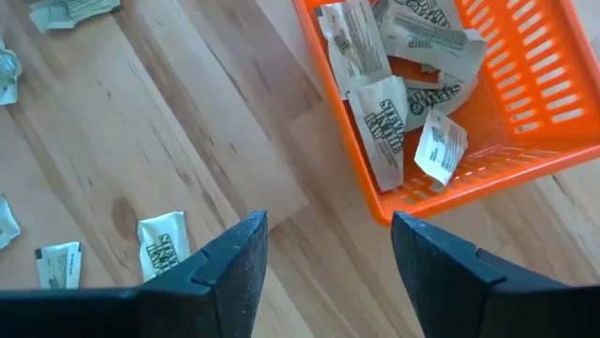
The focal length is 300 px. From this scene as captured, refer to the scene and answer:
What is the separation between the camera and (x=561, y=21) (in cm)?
13.5

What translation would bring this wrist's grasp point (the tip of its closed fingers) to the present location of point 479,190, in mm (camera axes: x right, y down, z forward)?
(67, -10, 24)

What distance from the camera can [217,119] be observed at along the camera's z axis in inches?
7.93

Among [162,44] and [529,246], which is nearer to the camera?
[529,246]

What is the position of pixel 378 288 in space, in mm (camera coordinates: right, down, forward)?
(47, 73, 189)

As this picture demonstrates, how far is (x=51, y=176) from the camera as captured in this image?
209mm

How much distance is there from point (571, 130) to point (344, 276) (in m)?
0.14

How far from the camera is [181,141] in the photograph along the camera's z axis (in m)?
0.20

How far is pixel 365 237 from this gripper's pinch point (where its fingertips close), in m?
0.09

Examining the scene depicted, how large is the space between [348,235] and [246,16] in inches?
6.25

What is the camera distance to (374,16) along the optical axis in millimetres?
191

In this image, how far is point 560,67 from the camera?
14.2 cm

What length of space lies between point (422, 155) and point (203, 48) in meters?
0.16

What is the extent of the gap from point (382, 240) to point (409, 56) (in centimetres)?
11.3

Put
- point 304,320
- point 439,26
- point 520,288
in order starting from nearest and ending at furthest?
point 520,288
point 439,26
point 304,320

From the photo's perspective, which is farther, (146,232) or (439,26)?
(146,232)

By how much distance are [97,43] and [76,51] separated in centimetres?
1.6

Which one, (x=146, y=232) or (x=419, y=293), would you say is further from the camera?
(x=146, y=232)

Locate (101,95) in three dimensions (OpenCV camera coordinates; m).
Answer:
(-0.139, -0.052, 0.208)

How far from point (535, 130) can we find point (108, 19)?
0.28 m

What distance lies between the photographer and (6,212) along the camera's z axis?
0.684 feet

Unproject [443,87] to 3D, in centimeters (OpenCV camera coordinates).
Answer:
(8.2, -4.8, 17.7)

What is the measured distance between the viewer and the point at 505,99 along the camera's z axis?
0.18m

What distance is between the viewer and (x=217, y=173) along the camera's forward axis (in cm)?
20.0

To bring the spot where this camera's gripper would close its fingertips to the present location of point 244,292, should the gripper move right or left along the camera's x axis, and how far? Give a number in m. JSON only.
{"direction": "left", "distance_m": 0.026}

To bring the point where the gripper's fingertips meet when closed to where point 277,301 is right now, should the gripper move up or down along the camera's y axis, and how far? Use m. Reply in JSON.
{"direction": "down", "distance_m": 0.065}

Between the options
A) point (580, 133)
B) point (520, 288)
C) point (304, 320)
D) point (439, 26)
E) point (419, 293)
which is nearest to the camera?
point (520, 288)
